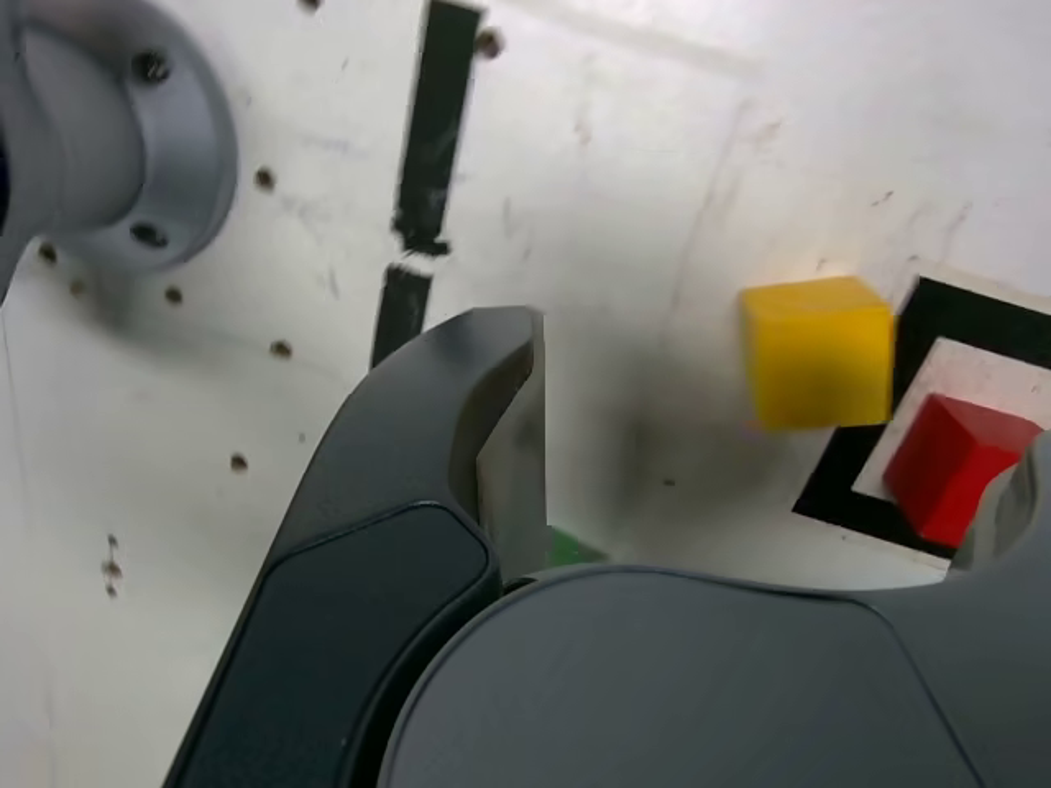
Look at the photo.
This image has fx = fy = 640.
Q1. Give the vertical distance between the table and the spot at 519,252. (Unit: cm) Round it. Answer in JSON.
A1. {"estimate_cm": 0}

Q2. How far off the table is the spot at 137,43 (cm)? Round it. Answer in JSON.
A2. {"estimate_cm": 2}

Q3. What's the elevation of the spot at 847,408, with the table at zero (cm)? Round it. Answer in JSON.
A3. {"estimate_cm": 4}

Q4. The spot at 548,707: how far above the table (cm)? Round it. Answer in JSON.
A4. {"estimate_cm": 20}

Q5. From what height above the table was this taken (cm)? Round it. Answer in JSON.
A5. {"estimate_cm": 24}

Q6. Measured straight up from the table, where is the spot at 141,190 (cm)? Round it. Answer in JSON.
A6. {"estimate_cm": 2}

